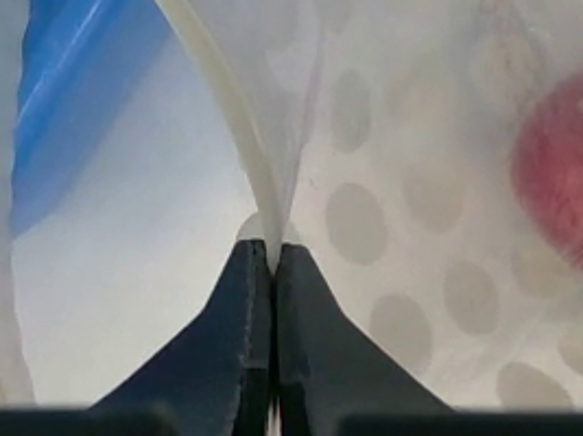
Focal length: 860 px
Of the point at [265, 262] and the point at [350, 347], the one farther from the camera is the point at [265, 262].
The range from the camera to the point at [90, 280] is 43 centimeters.
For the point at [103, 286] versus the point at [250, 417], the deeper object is the point at [103, 286].
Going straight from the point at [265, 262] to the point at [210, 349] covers 4 centimeters.
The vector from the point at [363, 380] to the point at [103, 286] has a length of 35 centimeters.
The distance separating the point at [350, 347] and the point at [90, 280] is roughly 35 centimeters.
